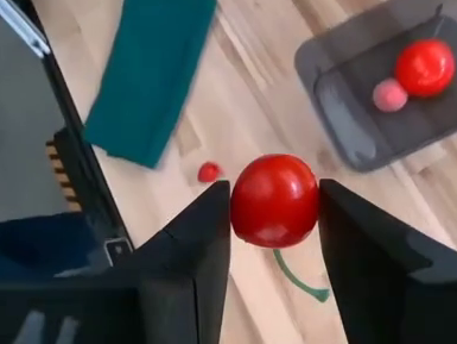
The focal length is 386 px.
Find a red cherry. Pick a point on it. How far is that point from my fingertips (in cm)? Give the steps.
Where the fingertips would meet: at (279, 196), depth: about 10.9 cm
Red cherry: at (273, 199), depth: about 9.7 cm
Forward = object depth - fingertip depth = 9.7 - 10.9 = -1.2 cm
Right of the fingertips: about -0.3 cm
Down from the fingertips: about -0.1 cm
Distance = sqrt(forward^2 + right^2 + down^2) = sqrt((-1.2)^2 + (-0.3)^2 + (-0.1)^2) = 1.2 cm
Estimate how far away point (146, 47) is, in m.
0.506
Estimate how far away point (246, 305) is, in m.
0.417
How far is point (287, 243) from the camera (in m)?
0.101
